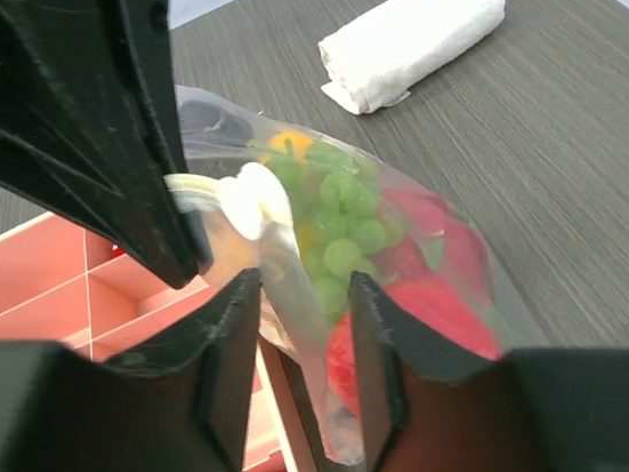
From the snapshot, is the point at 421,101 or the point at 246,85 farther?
the point at 246,85

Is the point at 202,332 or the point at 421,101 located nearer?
the point at 202,332

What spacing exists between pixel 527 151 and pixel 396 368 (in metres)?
0.35

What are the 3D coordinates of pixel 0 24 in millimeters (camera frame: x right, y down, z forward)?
(-78, -52, 108)

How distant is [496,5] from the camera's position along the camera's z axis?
0.41 meters

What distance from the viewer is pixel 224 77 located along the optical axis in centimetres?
53.4

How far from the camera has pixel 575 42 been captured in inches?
16.39

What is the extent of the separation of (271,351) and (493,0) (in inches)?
14.63

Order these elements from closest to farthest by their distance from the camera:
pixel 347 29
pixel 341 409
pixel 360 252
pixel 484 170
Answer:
pixel 341 409 → pixel 360 252 → pixel 484 170 → pixel 347 29

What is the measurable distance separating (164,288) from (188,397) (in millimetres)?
341

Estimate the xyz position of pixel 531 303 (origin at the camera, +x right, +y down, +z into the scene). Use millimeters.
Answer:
(151, 47, 311)

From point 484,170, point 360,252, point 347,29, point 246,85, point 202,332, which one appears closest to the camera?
point 202,332

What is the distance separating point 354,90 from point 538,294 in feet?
0.76

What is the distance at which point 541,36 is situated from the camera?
432 mm

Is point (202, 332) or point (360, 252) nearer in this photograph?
point (202, 332)

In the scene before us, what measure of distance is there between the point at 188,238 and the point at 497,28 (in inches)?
17.32

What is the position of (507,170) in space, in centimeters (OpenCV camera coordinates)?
(16.0, -5.4, 36.8)

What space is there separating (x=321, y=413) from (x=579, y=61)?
0.40 metres

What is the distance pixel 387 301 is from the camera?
116 millimetres

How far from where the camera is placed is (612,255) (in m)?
0.31

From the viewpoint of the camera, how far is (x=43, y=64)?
9.7 cm

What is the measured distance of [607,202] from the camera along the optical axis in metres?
0.33

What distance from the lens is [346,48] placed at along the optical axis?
40.6cm
